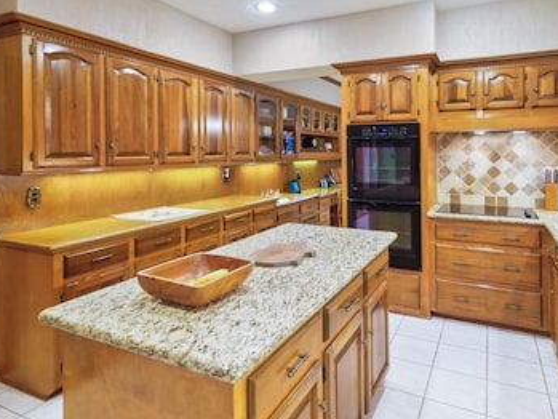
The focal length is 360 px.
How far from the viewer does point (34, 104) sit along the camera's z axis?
7.97ft

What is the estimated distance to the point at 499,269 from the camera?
2.67 meters

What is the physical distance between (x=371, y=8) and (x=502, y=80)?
1.31 m

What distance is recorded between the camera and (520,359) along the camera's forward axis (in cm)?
238

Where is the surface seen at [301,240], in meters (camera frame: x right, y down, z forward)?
(0.16, 0.16, 2.09)

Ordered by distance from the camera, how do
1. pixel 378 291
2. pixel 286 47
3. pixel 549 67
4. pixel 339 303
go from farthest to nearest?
pixel 286 47 → pixel 549 67 → pixel 378 291 → pixel 339 303

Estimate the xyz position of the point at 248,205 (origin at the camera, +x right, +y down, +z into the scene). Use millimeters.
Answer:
(-256, -76, 3746)

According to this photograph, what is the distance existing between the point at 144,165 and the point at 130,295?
187cm

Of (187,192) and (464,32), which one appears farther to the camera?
(187,192)

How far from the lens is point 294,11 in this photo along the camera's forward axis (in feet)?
10.1

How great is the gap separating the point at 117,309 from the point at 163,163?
2.12 meters

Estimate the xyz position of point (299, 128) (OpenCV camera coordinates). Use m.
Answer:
(0.34, -1.16, 4.90)

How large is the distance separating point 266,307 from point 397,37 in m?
2.62

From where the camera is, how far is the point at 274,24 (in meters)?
3.46

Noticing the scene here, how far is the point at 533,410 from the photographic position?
6.38 feet

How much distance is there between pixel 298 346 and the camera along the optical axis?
1.24 m

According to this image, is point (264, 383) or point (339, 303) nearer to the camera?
point (264, 383)

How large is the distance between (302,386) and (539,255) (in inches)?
88.5

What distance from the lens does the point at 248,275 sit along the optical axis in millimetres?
1423

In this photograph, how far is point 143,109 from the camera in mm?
3044

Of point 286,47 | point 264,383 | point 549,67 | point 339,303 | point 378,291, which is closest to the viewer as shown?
point 264,383

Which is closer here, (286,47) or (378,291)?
(378,291)

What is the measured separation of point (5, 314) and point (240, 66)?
9.05 ft
